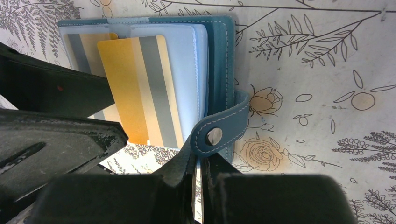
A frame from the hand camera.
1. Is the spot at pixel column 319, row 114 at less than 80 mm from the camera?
no
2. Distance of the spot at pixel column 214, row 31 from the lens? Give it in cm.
about 10.6 cm
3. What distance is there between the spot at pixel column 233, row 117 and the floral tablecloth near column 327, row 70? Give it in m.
about 0.051 m
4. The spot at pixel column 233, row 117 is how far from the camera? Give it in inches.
about 4.0 in
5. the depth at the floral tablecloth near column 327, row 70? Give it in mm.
about 98 mm
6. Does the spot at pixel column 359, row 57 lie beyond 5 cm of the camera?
yes
